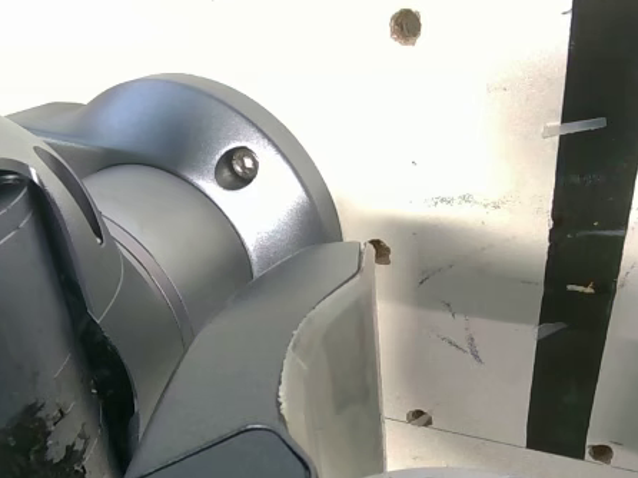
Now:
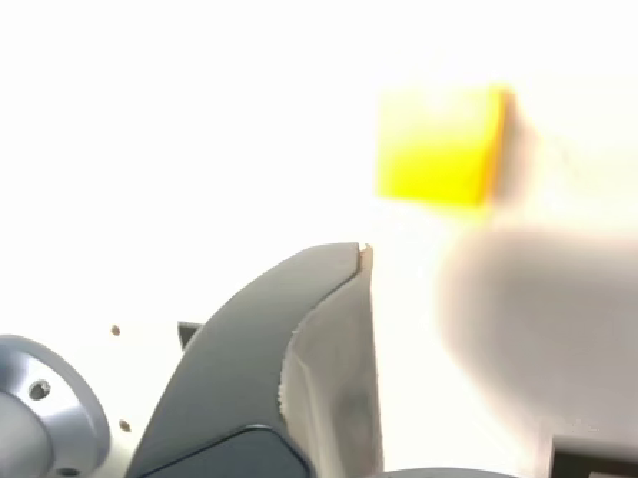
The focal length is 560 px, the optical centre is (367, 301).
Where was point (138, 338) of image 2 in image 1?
[464, 44]
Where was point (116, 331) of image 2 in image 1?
[414, 32]
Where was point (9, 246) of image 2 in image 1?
out of view
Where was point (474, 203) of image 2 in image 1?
out of view
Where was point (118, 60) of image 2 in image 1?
out of view
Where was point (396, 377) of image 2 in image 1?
out of view
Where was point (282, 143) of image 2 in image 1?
out of view
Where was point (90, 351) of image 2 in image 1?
[340, 91]
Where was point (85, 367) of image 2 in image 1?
[321, 130]
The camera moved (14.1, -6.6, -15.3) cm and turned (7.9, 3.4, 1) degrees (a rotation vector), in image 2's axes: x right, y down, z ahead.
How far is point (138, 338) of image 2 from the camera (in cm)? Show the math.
In image 1: (464, 44)
Lens distortion: small
Without the rotation = (464, 44) rotated by (-7.9, -3.4, -1) degrees = (422, 133)
Parallax in x = 422 - 138 = 284 px
Pixels from centre = 422 - 367 = 55 px
Depth = (focal length * move right - pixels from centre * move ahead) / parallax = (560 * 14.1 - 55 * (-15.3)) / 284 = (7896 - (-841.5)) / 284 = 8737.5 / 284 = 30.8 cm
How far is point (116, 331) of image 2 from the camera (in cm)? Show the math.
In image 1: (414, 32)
Lens distortion: small
Without the rotation = (414, 32) rotated by (-7.9, -3.4, -1) degrees = (375, 122)
Parallax in x = 375 - 116 = 259 px
Pixels from centre = 375 - 367 = 8 px
Depth = (focal length * move right - pixels from centre * move ahead) / parallax = (560 * 14.1 - 8 * (-15.3)) / 259 = (7896 - (-122.4)) / 259 = 8018.4 / 259 = 31.0 cm
